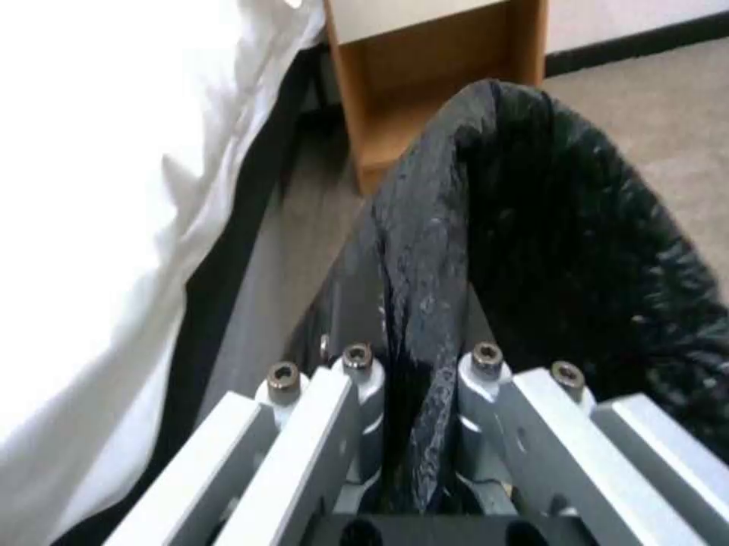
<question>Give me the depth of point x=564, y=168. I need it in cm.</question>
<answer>16.6 centimeters</answer>
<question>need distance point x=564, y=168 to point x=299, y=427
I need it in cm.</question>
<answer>14.9 centimeters</answer>
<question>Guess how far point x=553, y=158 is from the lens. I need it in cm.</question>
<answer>16.4 centimeters</answer>
